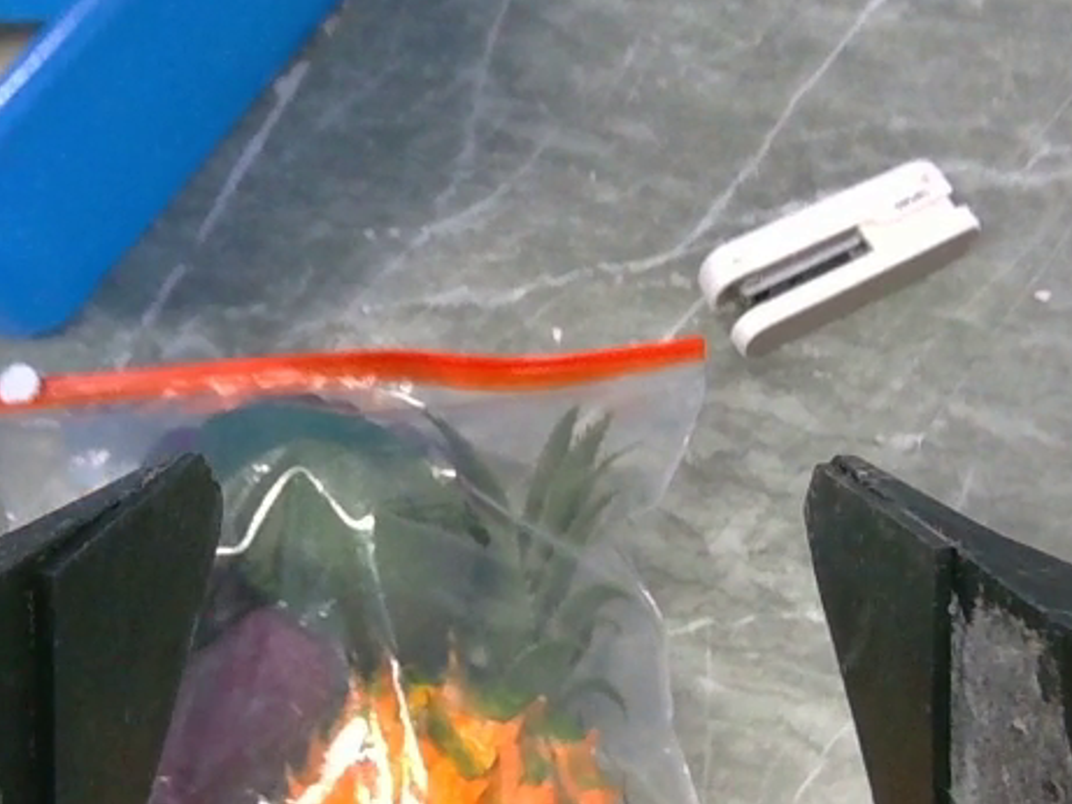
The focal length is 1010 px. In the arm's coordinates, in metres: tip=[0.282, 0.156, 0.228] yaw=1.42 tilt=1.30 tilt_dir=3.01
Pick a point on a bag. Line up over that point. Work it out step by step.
Bag: at (424, 763)
Where the gripper would land: (568, 648)
Error right in the image ≈ -0.034 m
Error up in the image ≈ -0.034 m
Image right, in the arm's axes = (cos(yaw), sin(yaw)) = (cos(1.42), sin(1.42)) = (0.150, 0.989)
Image up, in the arm's axes = (-sin(yaw), cos(yaw)) = (-0.989, 0.150)
Move = error right * image right + error up * image up = -0.034 * (0.150, 0.989) + (-0.034) * (-0.989, 0.150) = (0.029, -0.039) m
Target = tip + move = (0.282, 0.156) + (0.029, -0.039) = (0.311, 0.117) m
Distance to move = sqrt(0.029^2 + (-0.039)^2) = 0.049 m
Already lined up (within 0.02 m)? 0.049 >= 0.02, so no
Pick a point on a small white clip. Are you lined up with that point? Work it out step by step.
Small white clip: at (787, 277)
Where the gripper would land: (568, 648)
Error right in the image ≈ 0.082 m
Error up in the image ≈ 0.141 m
Image right, in the arm's axes = (cos(yaw), sin(yaw)) = (cos(1.42), sin(1.42)) = (0.150, 0.989)
Image up, in the arm's axes = (-sin(yaw), cos(yaw)) = (-0.989, 0.150)
Move = error right * image right + error up * image up = 0.082 * (0.150, 0.989) + 0.141 * (-0.989, 0.150) = (-0.127, 0.102) m
Target = tip + move = (0.282, 0.156) + (-0.127, 0.102) = (0.155, 0.258) m
Distance to move = sqrt((-0.127)^2 + 0.102^2) = 0.163 m
Lined up (within 0.02 m)? 0.163 >= 0.02, so no
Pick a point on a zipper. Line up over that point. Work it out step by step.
Zipper: at (26, 391)
Where the gripper would land: (568, 648)
Error right in the image ≈ -0.201 m
Error up in the image ≈ 0.095 m
Image right, in the arm's axes = (cos(yaw), sin(yaw)) = (cos(1.42), sin(1.42)) = (0.150, 0.989)
Image up, in the arm's axes = (-sin(yaw), cos(yaw)) = (-0.989, 0.150)
Move = error right * image right + error up * image up = -0.201 * (0.150, 0.989) + 0.095 * (-0.989, 0.150) = (-0.124, -0.185) m
Target = tip + move = (0.282, 0.156) + (-0.124, -0.185) = (0.158, -0.029) m
Distance to move = sqrt((-0.124)^2 + (-0.185)^2) = 0.223 m
Already lined up (within 0.02 m)? 0.223 >= 0.02, so no
